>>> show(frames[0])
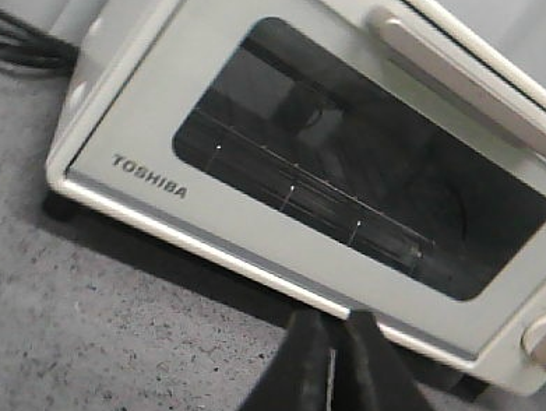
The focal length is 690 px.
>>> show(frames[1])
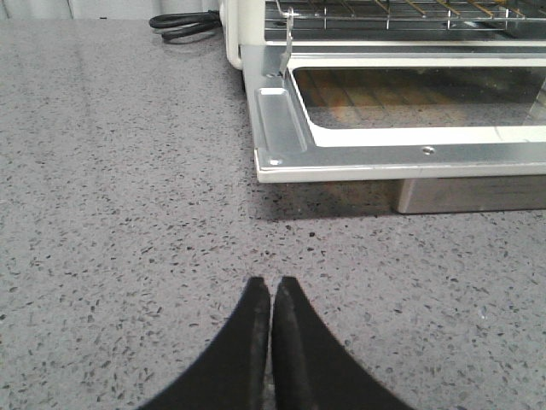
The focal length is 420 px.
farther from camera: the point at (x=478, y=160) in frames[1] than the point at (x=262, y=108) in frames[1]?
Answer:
no
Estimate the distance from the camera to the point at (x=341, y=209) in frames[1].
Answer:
22.2cm
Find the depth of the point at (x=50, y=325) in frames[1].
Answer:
16.0cm
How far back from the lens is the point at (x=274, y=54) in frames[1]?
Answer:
30.3cm
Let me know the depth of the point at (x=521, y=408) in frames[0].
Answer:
53.4cm
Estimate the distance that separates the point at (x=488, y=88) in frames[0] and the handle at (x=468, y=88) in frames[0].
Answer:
2.2cm
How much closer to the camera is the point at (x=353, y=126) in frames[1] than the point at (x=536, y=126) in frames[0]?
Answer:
5.2cm
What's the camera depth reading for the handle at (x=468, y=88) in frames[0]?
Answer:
32.9cm
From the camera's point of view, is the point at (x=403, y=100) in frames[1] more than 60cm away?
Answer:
no
